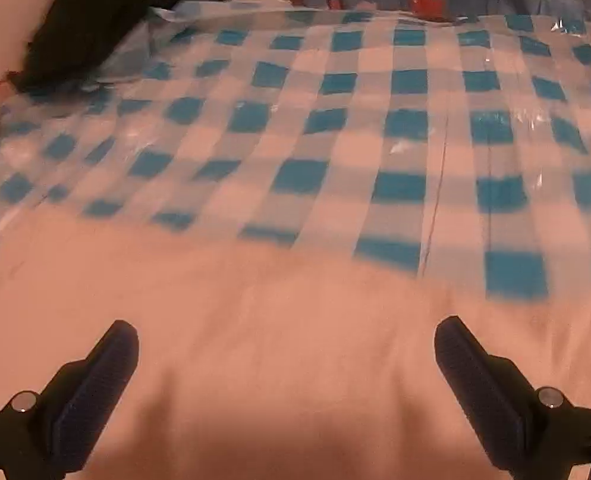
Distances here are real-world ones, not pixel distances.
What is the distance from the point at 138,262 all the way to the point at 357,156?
0.278m

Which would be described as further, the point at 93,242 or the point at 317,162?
the point at 317,162

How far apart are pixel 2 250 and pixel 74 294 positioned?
0.607ft

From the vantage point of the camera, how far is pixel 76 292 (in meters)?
0.298

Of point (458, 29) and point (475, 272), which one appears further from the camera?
point (458, 29)

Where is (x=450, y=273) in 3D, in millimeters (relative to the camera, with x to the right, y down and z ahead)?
(130, 29, 287)

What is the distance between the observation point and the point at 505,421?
2.64 inches

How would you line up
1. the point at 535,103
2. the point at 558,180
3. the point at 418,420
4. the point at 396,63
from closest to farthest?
1. the point at 418,420
2. the point at 558,180
3. the point at 535,103
4. the point at 396,63

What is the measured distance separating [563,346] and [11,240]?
1.962 feet

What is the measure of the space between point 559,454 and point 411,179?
368 mm

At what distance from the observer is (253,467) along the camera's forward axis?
0.182 meters

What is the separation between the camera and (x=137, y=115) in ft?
1.851

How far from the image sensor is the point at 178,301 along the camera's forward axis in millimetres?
281

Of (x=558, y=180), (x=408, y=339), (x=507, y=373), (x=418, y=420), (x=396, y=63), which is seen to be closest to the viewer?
(x=507, y=373)

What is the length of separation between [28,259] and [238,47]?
0.523 metres

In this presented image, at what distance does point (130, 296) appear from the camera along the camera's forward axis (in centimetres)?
28.9

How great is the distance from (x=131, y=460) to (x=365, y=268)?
220 millimetres

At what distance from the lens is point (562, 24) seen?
0.472m

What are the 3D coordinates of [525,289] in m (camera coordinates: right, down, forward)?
(0.187, 0.043, 0.253)

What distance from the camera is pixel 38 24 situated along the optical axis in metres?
0.614

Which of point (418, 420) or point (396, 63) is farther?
point (396, 63)

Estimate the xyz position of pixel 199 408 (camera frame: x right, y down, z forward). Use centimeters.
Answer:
(-6.0, 10.7, 20.8)

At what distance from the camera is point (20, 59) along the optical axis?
608 millimetres
